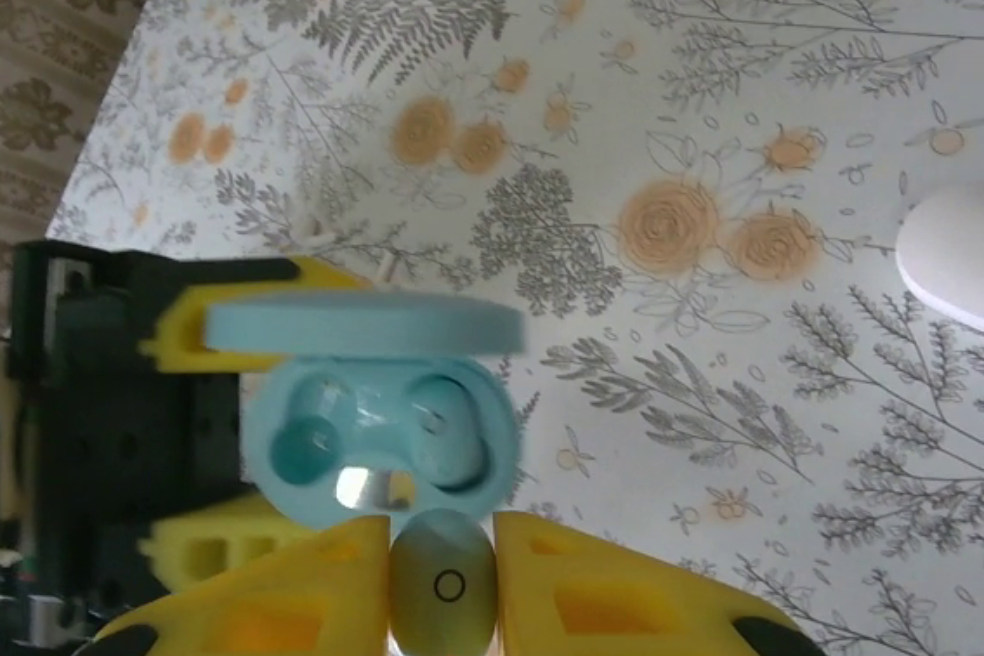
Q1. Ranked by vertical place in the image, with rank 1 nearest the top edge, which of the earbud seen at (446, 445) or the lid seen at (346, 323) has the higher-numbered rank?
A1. The earbud.

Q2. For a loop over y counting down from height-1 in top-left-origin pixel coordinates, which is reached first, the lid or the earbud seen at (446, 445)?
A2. The earbud.

